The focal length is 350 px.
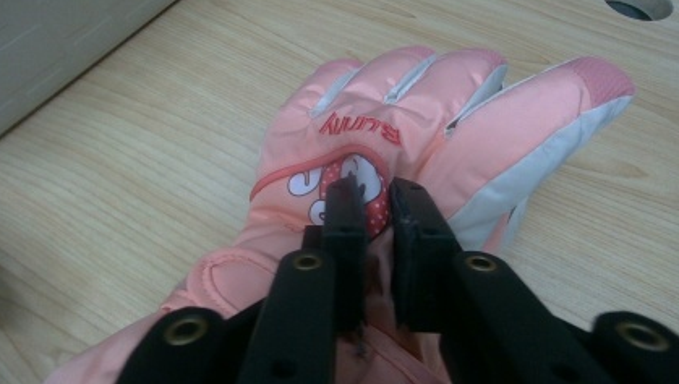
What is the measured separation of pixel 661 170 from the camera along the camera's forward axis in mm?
196

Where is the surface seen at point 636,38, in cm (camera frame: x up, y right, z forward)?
(10.9, 21.0, 24.9)

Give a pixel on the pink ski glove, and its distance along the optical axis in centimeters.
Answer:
[417,135], 12.0 centimeters

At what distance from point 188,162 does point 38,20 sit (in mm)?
108

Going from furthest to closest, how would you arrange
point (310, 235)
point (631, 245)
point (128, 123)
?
point (128, 123), point (631, 245), point (310, 235)

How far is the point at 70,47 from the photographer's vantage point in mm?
208

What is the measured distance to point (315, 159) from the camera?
12.4cm

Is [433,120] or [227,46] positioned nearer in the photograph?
[433,120]

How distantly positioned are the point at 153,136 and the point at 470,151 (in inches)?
6.97

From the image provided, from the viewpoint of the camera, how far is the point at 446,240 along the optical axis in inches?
2.97

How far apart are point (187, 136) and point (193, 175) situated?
0.028 metres

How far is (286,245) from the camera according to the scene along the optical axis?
109 mm

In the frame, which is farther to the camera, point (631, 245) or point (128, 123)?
point (128, 123)

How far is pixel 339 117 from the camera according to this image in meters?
0.127

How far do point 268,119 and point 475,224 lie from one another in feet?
0.453

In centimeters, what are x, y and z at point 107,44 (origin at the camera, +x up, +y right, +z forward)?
(9.6, -15.1, 22.8)

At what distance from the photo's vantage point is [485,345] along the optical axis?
0.054m

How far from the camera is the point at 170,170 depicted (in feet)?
0.634
